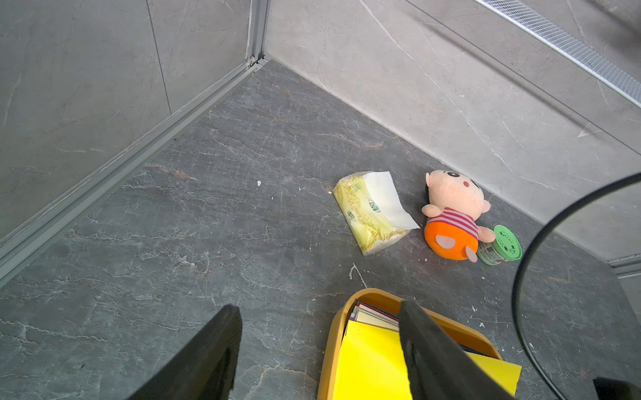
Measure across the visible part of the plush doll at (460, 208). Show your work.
Actual span ≈ 15.2 cm
Opposite edges: (454, 259), (464, 176)
Apparent span = √((464 - 454)² + (259 - 176)²) = 84 px
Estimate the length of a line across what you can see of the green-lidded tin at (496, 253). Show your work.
Actual span ≈ 7.8 cm
Opposite edges: (487, 264), (514, 235)
Apparent span = √((514 - 487)² + (264 - 235)²) = 40 px
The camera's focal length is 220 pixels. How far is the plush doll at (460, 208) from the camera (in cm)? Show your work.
Distance = focal length · actual span / apparent span = 220 · 15.2 / 84 = 39.8 cm
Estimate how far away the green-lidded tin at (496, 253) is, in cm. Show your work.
Distance = focal length · actual span / apparent span = 220 · 7.8 / 40 = 42.9 cm
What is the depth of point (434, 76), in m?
0.504
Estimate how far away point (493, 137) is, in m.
0.549
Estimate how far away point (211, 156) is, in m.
0.376
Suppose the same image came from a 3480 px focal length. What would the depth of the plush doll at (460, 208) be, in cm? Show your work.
Distance = focal length · actual span / apparent span = 3480 · 15.2 / 84 = 629.7 cm
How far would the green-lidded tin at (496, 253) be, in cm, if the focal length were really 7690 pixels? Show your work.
Distance = focal length · actual span / apparent span = 7690 · 7.8 / 40 = 1499.5 cm
